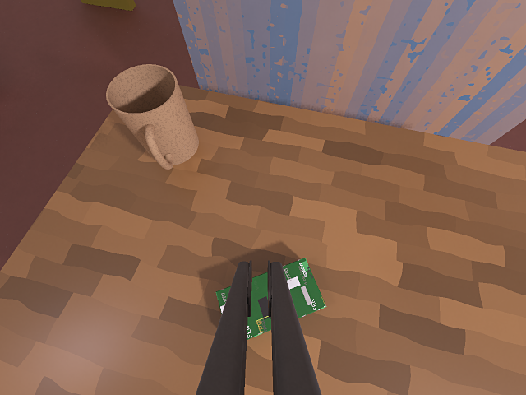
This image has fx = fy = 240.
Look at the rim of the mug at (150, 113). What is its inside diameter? 7.6cm.
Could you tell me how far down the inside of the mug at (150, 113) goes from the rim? 10.2cm.
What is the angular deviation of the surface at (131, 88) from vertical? 1°.
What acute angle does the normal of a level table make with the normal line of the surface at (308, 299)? 0°.
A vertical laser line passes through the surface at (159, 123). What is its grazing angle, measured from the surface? 1°.
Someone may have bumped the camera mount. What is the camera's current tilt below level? 66°.
